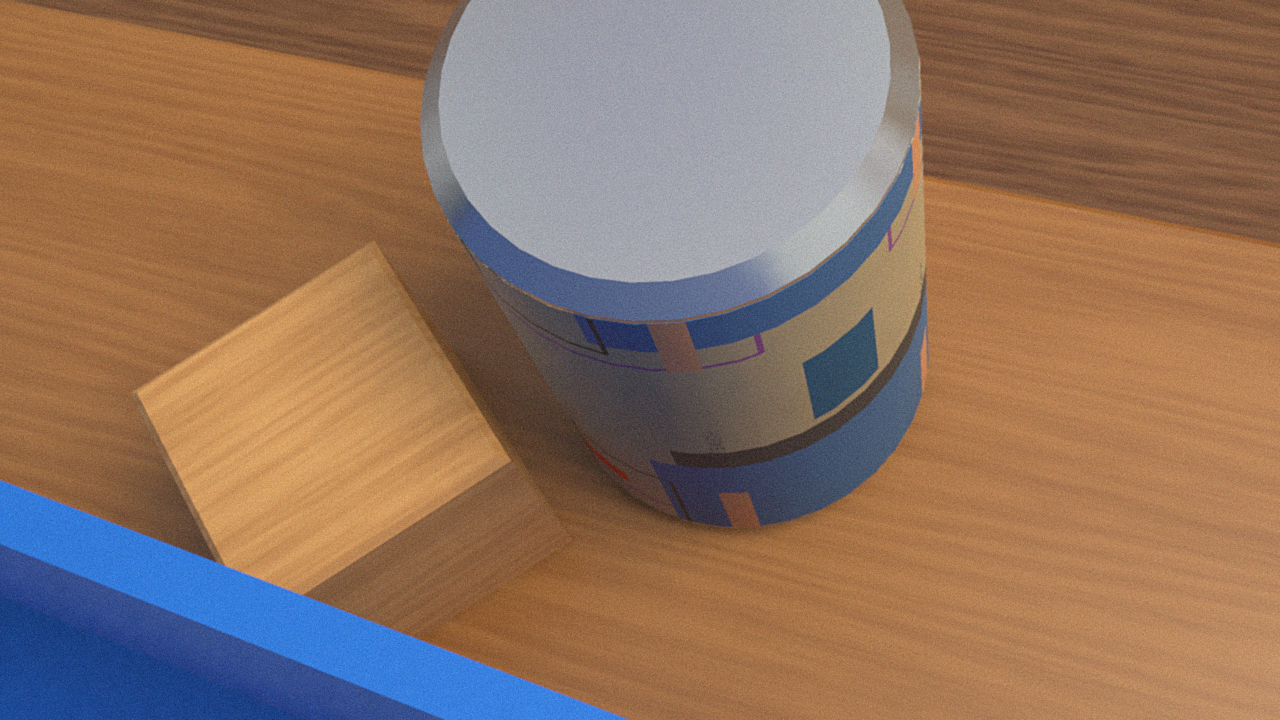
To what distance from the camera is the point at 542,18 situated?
0.244 meters

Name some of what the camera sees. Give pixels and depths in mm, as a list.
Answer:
- block (350, 454): 286 mm

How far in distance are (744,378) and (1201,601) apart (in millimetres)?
112

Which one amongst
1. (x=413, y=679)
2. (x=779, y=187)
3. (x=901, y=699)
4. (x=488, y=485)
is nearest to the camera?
(x=413, y=679)

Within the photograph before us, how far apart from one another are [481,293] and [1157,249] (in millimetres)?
140

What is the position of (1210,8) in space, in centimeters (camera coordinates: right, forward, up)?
(47.0, 135.3, 28.9)

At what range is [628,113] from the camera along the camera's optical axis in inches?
9.26

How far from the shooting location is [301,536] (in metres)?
0.282

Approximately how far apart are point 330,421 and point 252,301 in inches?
3.26

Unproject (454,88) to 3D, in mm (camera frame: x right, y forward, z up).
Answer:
(-27, 242, 40)

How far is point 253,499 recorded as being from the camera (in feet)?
0.939

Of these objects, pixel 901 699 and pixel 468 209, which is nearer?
pixel 468 209

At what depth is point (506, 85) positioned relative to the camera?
241mm

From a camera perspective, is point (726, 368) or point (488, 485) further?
point (488, 485)

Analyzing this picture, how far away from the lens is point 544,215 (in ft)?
0.759

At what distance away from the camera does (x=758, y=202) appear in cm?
22.6

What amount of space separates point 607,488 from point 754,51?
0.121 m

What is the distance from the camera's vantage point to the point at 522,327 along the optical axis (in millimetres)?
256
